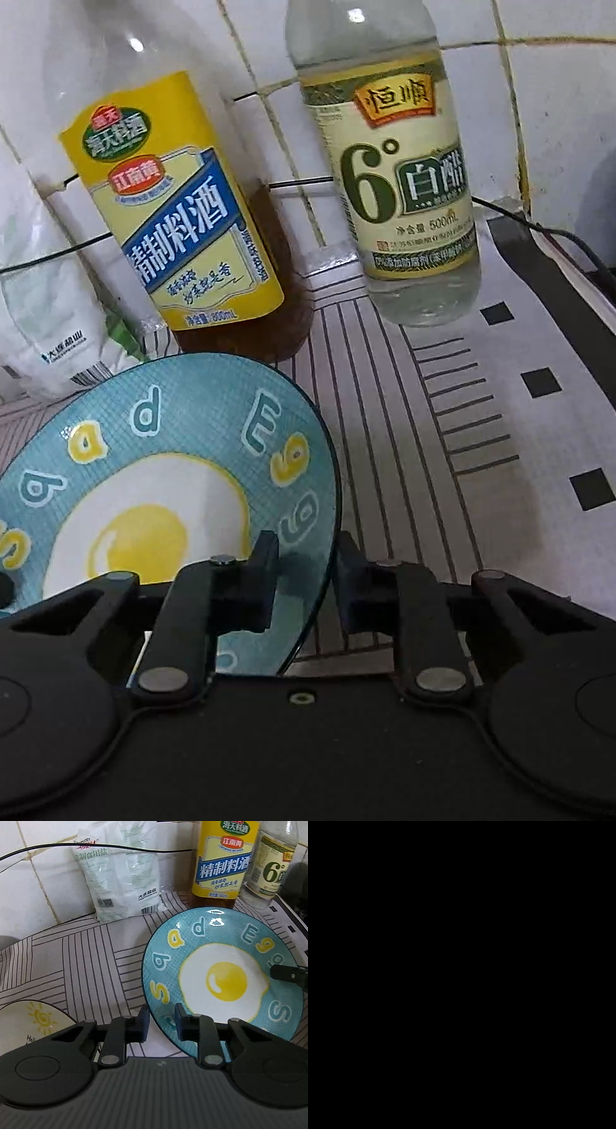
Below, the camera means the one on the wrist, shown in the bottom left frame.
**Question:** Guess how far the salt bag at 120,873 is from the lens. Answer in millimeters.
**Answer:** about 175mm

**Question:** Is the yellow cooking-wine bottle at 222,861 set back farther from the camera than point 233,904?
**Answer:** no

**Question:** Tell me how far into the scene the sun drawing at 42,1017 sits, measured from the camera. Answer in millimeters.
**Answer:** about 161mm

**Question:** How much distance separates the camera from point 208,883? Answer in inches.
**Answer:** about 8.1in

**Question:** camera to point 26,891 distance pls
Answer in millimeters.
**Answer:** about 183mm

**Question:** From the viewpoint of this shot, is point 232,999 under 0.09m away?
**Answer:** no

